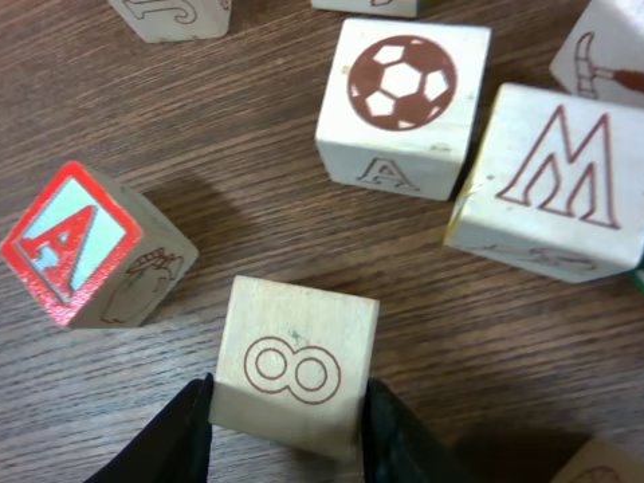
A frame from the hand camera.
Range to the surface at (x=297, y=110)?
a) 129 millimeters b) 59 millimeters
a
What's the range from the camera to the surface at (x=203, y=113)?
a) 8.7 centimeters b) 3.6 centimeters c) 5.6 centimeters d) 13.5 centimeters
d
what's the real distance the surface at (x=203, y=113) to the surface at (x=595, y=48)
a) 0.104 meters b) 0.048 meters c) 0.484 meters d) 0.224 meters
a
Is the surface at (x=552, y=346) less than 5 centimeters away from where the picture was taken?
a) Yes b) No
b
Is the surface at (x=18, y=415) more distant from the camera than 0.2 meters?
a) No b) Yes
a
